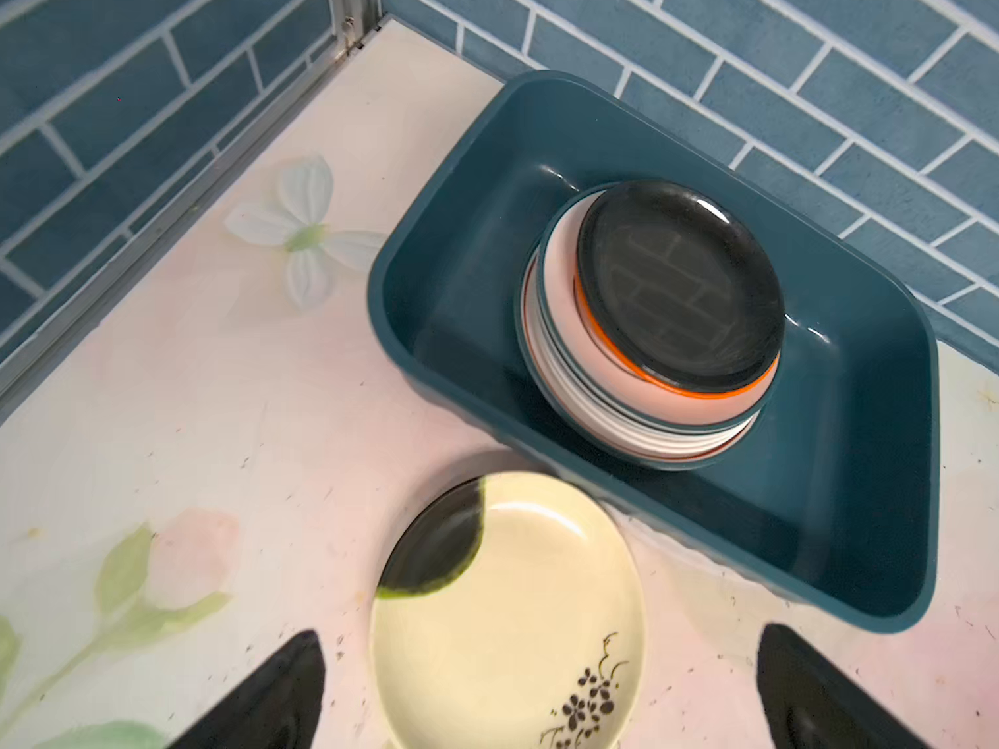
If a hand at the photo's centre reaches for the dark teal plastic bin at pixel (812, 508), does it go right or left? right
Which way should the dark teal plastic bin at pixel (812, 508) slide to reach the farther side edge of the photo, right or left? left
